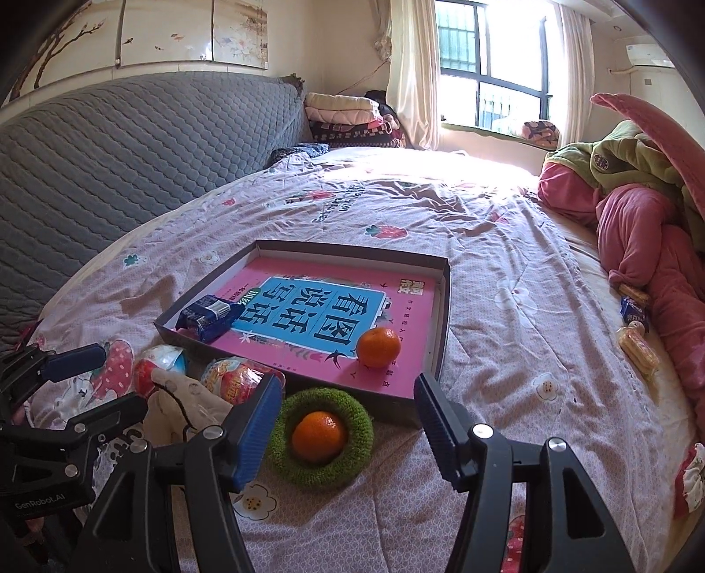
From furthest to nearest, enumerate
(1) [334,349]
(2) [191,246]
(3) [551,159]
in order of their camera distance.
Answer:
(3) [551,159]
(2) [191,246]
(1) [334,349]

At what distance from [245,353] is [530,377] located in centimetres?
28.5

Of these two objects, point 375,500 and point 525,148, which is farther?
point 525,148

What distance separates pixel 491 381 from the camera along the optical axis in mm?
220

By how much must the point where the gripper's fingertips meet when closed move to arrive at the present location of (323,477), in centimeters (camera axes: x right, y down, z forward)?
(-1.8, 7.2, 2.0)

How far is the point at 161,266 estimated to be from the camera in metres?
0.408

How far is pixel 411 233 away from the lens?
47.7 cm

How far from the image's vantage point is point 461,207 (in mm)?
575

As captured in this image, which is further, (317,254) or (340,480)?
(317,254)

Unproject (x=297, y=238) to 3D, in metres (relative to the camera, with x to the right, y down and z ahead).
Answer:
(-0.096, -0.129, 0.482)

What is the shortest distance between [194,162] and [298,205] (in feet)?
1.977

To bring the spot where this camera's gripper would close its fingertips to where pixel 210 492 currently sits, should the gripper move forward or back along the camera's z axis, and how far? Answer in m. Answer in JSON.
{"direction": "back", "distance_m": 0.080}

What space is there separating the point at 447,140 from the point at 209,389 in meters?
2.894

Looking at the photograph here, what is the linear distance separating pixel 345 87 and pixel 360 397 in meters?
2.885

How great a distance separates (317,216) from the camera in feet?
1.791

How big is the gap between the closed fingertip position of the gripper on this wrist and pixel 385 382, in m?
0.100

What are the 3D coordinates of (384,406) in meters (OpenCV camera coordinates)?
(0.024, 0.070, 0.184)

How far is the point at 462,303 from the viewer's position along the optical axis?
31.4 cm

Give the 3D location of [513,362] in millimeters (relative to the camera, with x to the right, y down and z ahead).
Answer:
(162, 53, 231)

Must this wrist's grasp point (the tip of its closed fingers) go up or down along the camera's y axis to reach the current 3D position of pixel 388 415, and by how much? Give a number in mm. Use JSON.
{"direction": "down", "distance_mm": 44}

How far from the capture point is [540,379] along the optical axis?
0.688 feet

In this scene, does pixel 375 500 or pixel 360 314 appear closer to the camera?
pixel 375 500

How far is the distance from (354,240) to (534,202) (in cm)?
66.8

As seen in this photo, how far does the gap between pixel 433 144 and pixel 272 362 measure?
265.4 cm

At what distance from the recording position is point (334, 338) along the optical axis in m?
0.270

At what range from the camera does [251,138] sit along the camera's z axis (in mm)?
1070

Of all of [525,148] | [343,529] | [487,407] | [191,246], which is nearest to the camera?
[343,529]
